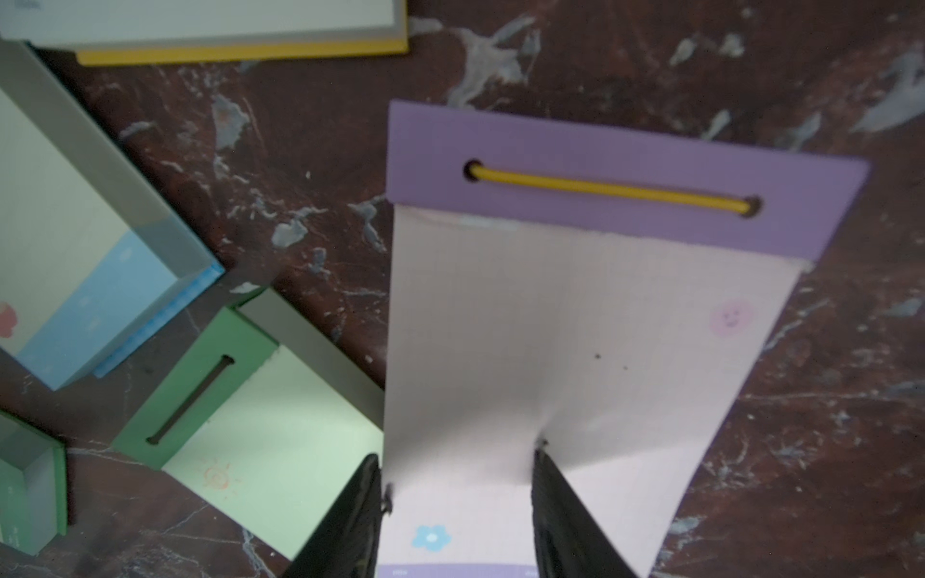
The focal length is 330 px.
[request] Project the fingertip-to-white page @ x=560, y=334 vector onto the approach axis: how long is it? Measure in cm. Leave out the unit.
[reply] 0.9
[request] left shift needed to align gripper with the white page @ x=560, y=334?
[reply] no
[request] Up or down in the image to point at the white page @ x=560, y=334?
[reply] up
